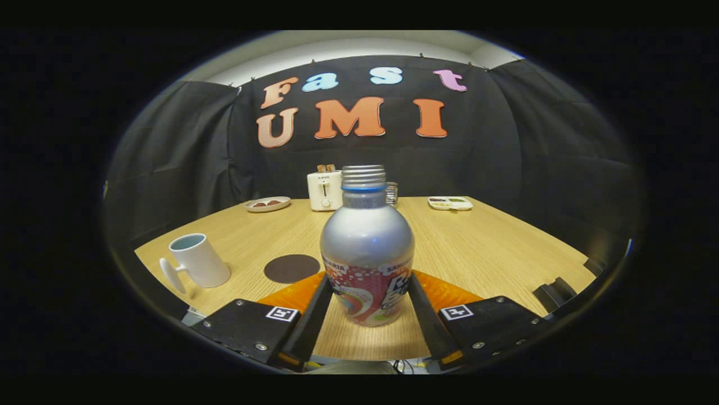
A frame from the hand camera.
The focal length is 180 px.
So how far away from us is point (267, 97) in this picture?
around 35.4 inches
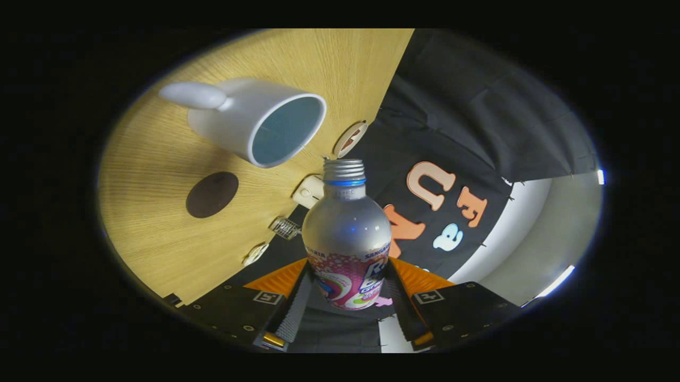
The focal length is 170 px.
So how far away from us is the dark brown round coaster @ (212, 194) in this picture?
around 8.3 inches
